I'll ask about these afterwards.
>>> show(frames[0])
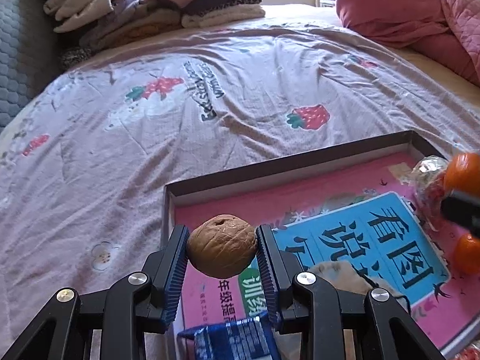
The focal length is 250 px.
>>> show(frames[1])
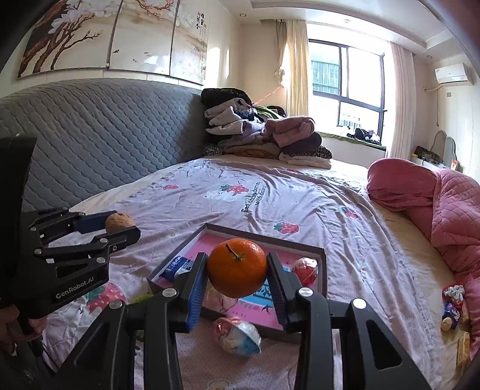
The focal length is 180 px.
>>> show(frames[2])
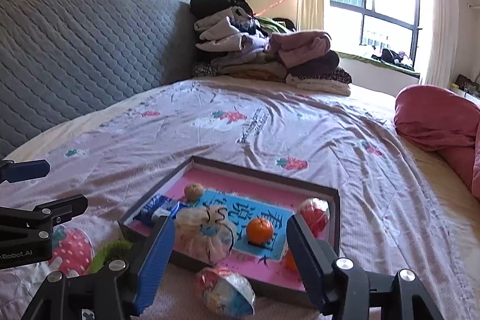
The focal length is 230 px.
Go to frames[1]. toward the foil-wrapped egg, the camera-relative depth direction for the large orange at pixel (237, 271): farther
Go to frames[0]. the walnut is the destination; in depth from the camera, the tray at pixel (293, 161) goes closer
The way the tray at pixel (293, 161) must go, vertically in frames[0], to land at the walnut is down.
